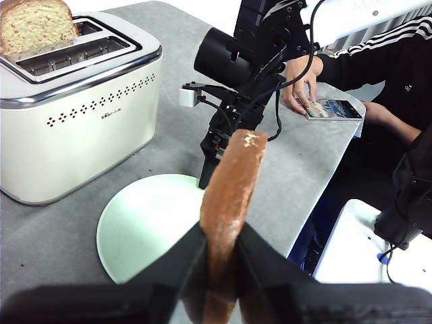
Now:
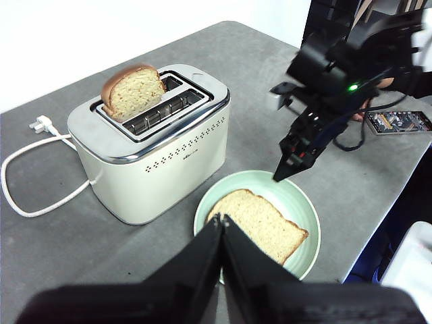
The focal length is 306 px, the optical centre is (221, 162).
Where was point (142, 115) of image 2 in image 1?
[45, 56]
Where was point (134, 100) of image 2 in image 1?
[36, 40]
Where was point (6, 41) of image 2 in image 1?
out of view
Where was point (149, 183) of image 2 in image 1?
[53, 144]
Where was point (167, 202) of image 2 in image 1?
[79, 176]
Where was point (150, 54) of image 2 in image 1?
hidden
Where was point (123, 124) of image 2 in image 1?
[17, 63]
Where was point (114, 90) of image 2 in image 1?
[5, 17]
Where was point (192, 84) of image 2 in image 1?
[115, 32]
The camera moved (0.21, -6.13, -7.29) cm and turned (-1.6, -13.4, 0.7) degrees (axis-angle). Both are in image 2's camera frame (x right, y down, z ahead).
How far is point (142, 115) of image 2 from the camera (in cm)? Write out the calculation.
Match in image 1: (45, 56)
Lens distortion: small
Corrected for the turn = (45, 56) rotated by (1.6, 13.4, -0.7) degrees = (128, 59)
Shift in y = 59 − 115 = -56 px
Pixels from centre = 59 − 162 = -103 px
Depth = (focal length × move down − pixels from centre × move ahead) ÷ shift = (306 × (-6.13) − (-103) × (-7.29)) ÷ (-56) = (-1875.78 − 750.87) ÷ (-56) = -2626.65 ÷ (-56) = 46.9 cm
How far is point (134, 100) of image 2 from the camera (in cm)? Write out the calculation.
Match in image 1: (36, 40)
Lens distortion: small
Corrected for the turn = (36, 40) rotated by (1.6, 13.4, -0.7) degrees = (120, 45)
Shift in y = 45 − 100 = -55 px
Pixels from centre = 45 − 162 = -117 px
Depth = (focal length × move down − pixels from centre × move ahead) ÷ shift = (306 × (-6.13) − (-117) × (-7.29)) ÷ (-55) = (-1875.78 − 852.93) ÷ (-55) = -2728.71 ÷ (-55) = 49.6 cm
